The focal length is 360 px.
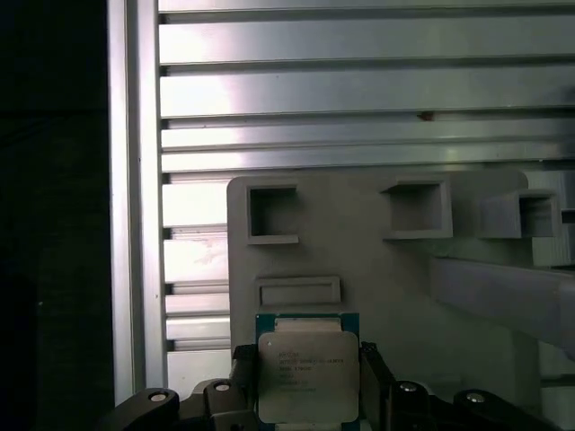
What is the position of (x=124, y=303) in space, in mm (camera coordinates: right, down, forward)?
(-114, 60, 251)

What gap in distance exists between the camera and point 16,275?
3.496ft

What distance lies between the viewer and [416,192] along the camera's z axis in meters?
0.25

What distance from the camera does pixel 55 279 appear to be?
1069 millimetres

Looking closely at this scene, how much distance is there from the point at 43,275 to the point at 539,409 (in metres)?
1.23

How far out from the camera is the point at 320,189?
0.25m

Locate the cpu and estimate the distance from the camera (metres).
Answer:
(307, 375), 0.147 metres

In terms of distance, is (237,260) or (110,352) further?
(110,352)

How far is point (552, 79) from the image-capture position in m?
0.27

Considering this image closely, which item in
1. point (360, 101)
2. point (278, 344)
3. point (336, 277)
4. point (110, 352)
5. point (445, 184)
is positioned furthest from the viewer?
point (110, 352)

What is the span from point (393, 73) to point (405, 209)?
0.337 ft

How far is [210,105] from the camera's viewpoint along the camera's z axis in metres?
0.26

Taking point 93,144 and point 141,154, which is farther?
point 93,144

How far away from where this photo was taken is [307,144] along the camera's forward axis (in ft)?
0.86

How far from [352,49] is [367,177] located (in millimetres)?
97

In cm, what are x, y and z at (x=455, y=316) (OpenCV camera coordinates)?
(12.1, 6.9, 25.2)

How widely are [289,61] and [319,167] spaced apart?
0.268 feet

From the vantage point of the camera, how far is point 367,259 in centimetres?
25.1
